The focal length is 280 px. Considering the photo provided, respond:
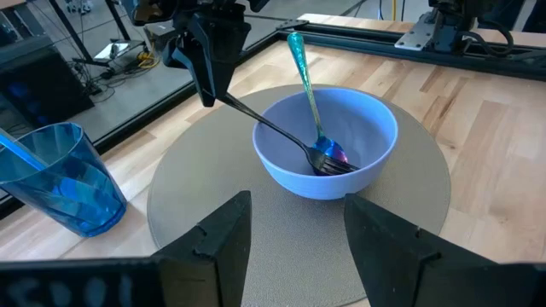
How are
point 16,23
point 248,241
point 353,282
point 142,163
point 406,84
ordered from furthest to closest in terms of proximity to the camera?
point 16,23 > point 406,84 > point 142,163 > point 353,282 > point 248,241

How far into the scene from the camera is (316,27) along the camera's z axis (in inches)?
25.81

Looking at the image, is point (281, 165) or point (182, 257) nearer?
point (182, 257)

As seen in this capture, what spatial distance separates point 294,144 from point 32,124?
104.33 inches

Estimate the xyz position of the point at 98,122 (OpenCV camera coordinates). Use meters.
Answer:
(-1.427, -0.270, 2.210)

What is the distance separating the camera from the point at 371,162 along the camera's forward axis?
0.30 m

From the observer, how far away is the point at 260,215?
31.3cm

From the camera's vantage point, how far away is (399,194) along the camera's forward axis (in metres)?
0.30

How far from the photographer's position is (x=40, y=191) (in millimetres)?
259

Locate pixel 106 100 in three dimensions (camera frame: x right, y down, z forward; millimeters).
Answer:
(-1526, -501, 2471)

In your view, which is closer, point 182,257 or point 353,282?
point 182,257

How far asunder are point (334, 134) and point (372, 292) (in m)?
0.29

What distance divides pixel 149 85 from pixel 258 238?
104.24 inches

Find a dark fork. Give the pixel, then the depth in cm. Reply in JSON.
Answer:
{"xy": [317, 159], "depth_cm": 31.0}

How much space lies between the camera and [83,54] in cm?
279.7

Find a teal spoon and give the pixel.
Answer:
[304, 77]

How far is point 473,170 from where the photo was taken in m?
0.31

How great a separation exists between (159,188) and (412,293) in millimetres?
357

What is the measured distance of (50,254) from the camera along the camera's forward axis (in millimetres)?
316
